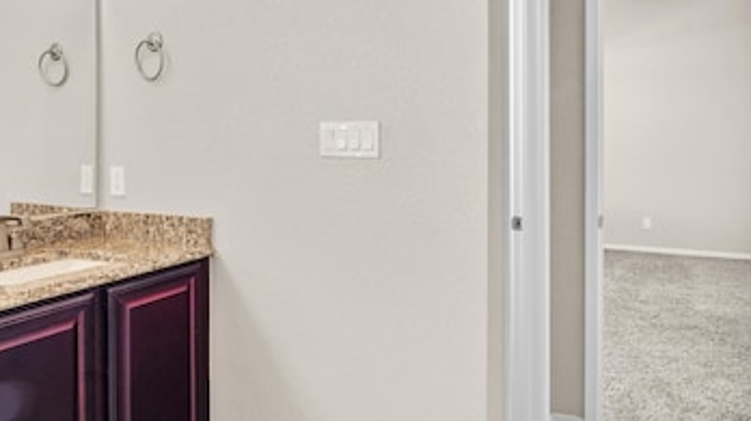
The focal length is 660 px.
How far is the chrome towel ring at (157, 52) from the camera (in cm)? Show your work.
Endpoints: (156, 32), (152, 82)
Real size ≈ 19.4 cm
Apparent size = √((156 − 152)² + (82 − 32)²) = 50 px
Distance = focal length × real size / apparent size = 660 × 19.4 / 50 = 256.1 cm
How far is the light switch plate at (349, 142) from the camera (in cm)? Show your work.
Endpoints: (318, 140), (380, 140)
Real size ≈ 20.0 cm
Apparent size = 380 − 318 = 62 px
Distance = focal length × real size / apparent size = 660 × 20.0 / 62 = 212.9 cm
